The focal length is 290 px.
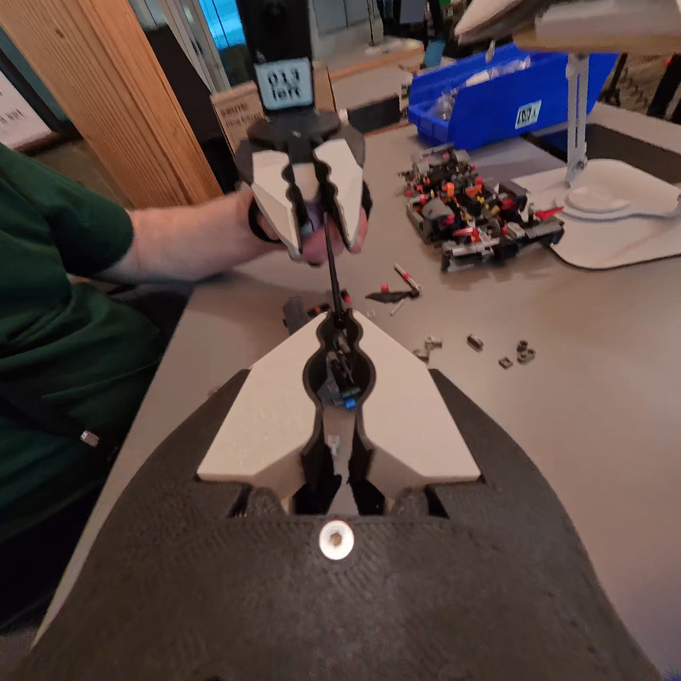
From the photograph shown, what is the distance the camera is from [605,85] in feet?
7.051

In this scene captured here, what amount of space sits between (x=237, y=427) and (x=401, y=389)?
0.156ft

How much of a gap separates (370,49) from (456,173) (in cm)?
233.4

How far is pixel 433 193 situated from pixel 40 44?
769mm

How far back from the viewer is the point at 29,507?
23.5cm

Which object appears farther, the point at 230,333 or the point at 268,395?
the point at 230,333

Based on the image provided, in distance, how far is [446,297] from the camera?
1.011 feet

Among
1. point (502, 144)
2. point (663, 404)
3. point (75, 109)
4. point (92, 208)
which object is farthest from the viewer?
point (75, 109)

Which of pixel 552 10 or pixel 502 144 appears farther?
pixel 502 144

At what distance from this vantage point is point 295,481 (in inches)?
2.79

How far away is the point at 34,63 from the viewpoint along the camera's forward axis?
1.790 feet

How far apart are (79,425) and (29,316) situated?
0.105 m

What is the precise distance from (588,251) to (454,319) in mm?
165

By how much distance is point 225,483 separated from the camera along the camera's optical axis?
0.203 ft

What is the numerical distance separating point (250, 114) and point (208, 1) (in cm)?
658.3

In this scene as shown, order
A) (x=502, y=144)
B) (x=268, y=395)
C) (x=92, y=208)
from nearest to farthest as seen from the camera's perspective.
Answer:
(x=268, y=395) → (x=92, y=208) → (x=502, y=144)

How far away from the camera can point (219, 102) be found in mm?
654

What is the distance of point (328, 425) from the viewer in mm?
240

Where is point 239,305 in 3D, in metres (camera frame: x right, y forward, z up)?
(-0.134, 0.379, 0.046)

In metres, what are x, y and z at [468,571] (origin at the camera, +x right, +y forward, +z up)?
(0.020, 0.046, -0.037)

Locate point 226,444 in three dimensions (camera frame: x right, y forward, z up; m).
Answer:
(-0.028, 0.070, -0.025)

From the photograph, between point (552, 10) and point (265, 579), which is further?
point (552, 10)

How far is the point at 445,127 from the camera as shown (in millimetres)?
512
